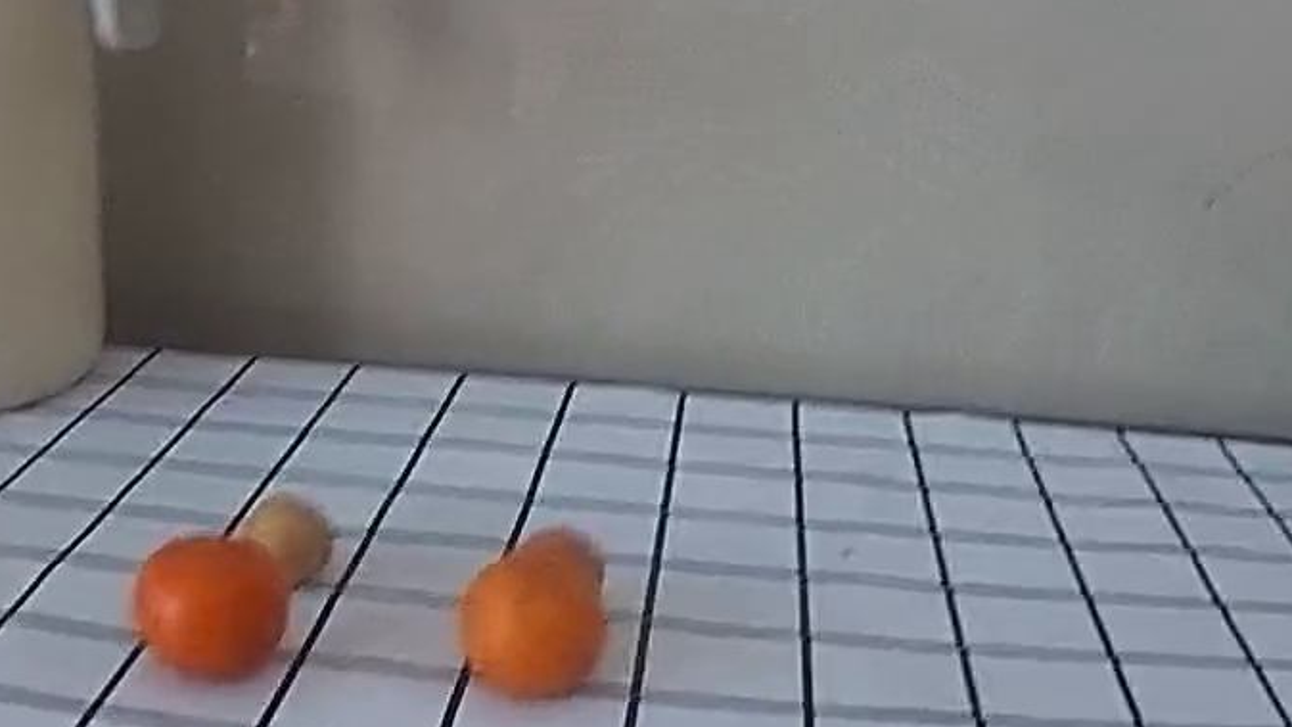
The estimated width of the small round orange fruit @ (528, 610) is 0.04 m.
